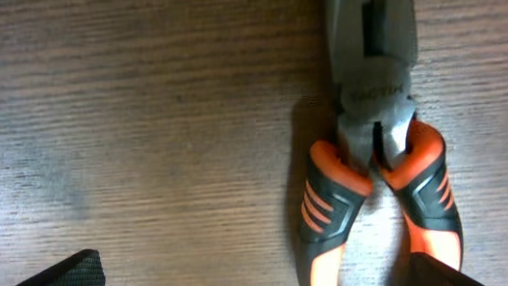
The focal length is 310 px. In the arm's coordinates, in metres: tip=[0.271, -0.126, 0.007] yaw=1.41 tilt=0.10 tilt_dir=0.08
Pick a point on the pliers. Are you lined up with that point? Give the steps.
Pliers: at (385, 140)
Going straight down, the gripper lands at: (251, 224)
Error right in the picture: about 0.033 m
Error up in the picture: about 0.042 m
Picture right, in the arm's axes = (cos(yaw), sin(yaw)) = (cos(1.41), sin(1.41)) = (0.160, 0.987)
Picture up, in the arm's axes = (-sin(yaw), cos(yaw)) = (-0.987, 0.160)
Move = error right * picture right + error up * picture up = 0.033 * (0.160, 0.987) + 0.042 * (-0.987, 0.160) = (-0.036, 0.039) m
Target = tip + move = (0.271, -0.126) + (-0.036, 0.039) = (0.235, -0.087) m
Length of the move = sqrt((-0.036)^2 + 0.039^2) = 0.053 m
Lined up (within 0.02 m)? 0.053 >= 0.02, so no
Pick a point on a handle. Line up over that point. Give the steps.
Handle: at (338, 189)
Going straight down, the gripper lands at: (251, 224)
Error right in the picture: about 0.022 m
Error up in the picture: about 0.028 m
Picture right, in the arm's axes = (cos(yaw), sin(yaw)) = (cos(1.41), sin(1.41)) = (0.160, 0.987)
Picture up, in the arm's axes = (-sin(yaw), cos(yaw)) = (-0.987, 0.160)
Move = error right * picture right + error up * picture up = 0.022 * (0.160, 0.987) + 0.028 * (-0.987, 0.160) = (-0.024, 0.026) m
Target = tip + move = (0.271, -0.126) + (-0.024, 0.026) = (0.247, -0.100) m
Length of the move = sqrt((-0.024)^2 + 0.026^2) = 0.035 m
Lined up before the move (within 0.02 m)? 0.035 >= 0.02, so no
